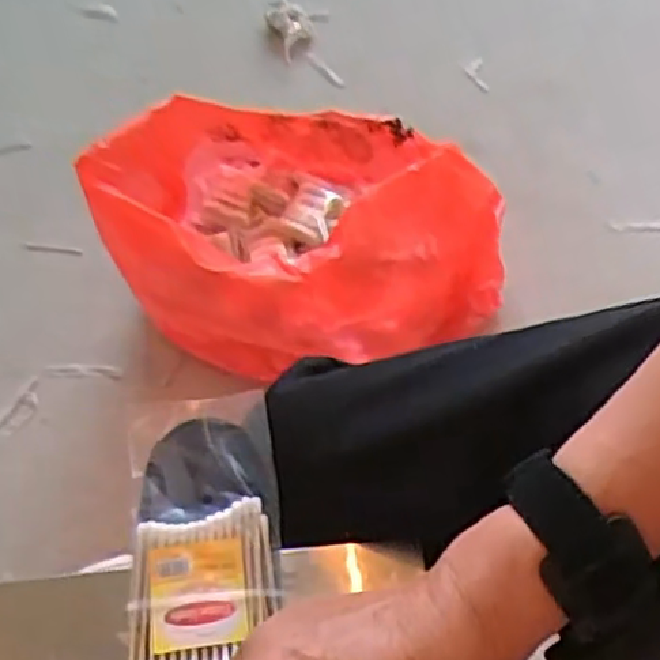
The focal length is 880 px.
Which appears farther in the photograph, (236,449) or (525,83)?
(525,83)

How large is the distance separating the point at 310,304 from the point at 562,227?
1.432 ft

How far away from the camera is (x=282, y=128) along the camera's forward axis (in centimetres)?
101.1

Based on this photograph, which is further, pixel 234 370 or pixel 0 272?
pixel 0 272

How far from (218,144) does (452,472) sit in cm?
70.5

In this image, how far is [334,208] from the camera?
992mm

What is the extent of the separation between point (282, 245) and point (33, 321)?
30.0 cm

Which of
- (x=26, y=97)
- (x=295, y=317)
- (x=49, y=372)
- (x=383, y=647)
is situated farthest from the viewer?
(x=26, y=97)

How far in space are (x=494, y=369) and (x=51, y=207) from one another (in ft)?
2.733

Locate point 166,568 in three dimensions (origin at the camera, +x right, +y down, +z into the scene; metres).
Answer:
(-0.070, 0.102, 0.376)

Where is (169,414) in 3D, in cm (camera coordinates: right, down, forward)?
(-7.6, 4.0, 41.4)

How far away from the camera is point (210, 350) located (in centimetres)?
91.4

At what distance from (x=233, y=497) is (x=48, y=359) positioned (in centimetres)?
65.5

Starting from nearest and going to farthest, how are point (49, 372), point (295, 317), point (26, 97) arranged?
point (295, 317), point (49, 372), point (26, 97)

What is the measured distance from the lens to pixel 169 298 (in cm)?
88.4

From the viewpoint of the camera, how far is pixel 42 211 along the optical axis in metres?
1.089

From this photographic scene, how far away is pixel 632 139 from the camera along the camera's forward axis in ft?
4.581

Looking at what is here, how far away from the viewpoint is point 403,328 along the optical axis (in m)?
0.927

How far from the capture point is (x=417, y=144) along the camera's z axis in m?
1.052

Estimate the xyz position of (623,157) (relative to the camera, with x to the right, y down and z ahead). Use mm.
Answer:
(459, -270, 1355)

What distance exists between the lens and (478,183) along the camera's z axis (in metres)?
0.951

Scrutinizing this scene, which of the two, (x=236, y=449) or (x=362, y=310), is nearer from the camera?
(x=236, y=449)

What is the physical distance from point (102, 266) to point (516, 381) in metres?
0.745
